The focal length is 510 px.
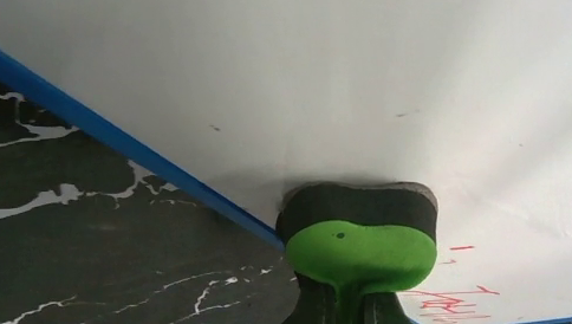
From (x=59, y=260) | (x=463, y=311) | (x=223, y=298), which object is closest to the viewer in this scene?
(x=59, y=260)

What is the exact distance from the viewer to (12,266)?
145 millimetres

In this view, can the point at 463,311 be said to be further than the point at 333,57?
Yes

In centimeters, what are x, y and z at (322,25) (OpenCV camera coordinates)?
(0.6, -2.1, 8.1)

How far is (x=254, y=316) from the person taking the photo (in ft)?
0.68

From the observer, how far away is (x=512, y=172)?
11.6 centimetres

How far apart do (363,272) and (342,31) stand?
0.06m

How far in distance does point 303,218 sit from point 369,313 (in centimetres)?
2.6

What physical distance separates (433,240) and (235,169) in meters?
0.05

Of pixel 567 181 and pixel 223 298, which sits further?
pixel 223 298

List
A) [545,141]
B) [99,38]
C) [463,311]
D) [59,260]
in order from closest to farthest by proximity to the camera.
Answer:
[99,38], [545,141], [59,260], [463,311]

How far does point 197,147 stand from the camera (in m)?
0.11

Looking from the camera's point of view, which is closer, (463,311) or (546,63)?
(546,63)

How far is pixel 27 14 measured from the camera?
0.08 metres

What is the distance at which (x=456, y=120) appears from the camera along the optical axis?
0.10 meters

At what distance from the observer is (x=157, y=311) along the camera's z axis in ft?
0.59

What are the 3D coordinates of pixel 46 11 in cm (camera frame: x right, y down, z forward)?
(-3.3, -2.1, 7.9)

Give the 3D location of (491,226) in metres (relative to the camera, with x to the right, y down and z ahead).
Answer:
(0.060, 0.019, 0.144)

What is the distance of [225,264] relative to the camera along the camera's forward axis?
183 mm

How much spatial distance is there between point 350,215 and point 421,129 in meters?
0.02

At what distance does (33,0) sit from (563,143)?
0.10m

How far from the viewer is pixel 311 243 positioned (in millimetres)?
115

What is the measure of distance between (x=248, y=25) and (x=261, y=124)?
24 millimetres
